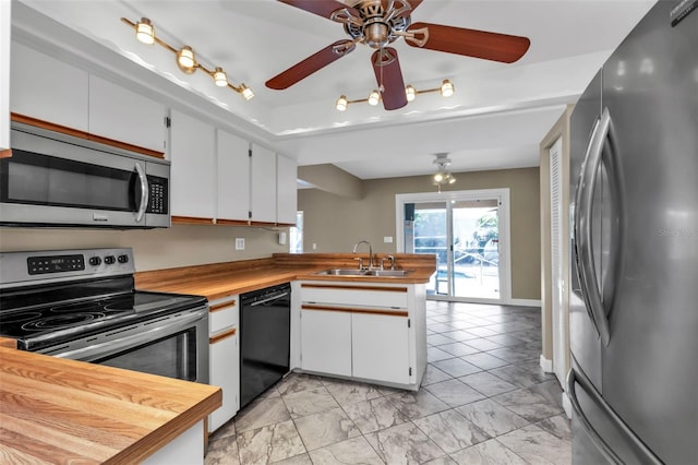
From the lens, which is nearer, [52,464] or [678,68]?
[52,464]

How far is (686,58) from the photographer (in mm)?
638

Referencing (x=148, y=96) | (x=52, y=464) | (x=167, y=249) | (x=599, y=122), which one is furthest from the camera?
(x=167, y=249)

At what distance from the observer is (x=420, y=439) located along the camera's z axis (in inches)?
77.9

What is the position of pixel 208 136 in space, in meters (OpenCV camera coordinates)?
(-1.01, -0.69, 2.42)

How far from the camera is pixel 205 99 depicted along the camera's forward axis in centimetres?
217

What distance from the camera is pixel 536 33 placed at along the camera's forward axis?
74.5 inches

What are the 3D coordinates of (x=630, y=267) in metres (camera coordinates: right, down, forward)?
(0.67, 0.08, 0.81)

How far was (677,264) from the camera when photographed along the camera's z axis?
26.1 inches

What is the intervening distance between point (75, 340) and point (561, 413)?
2752 mm

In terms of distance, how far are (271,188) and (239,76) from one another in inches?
40.7

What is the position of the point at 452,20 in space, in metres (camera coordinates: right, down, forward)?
(0.54, -1.12, 1.77)

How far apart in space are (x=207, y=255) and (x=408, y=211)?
4.36m

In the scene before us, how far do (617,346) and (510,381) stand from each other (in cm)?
218

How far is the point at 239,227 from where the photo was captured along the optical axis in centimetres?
323

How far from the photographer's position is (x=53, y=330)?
1.24 m

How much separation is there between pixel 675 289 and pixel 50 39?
229 centimetres

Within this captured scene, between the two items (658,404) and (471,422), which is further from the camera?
(471,422)

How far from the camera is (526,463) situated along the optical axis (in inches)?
69.4

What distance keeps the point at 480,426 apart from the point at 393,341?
0.76 m

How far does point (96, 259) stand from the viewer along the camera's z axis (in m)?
1.87

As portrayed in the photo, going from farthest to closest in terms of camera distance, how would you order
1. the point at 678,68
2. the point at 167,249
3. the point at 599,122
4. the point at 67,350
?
the point at 167,249 > the point at 67,350 > the point at 599,122 > the point at 678,68

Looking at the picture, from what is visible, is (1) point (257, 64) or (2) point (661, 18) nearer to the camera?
(2) point (661, 18)
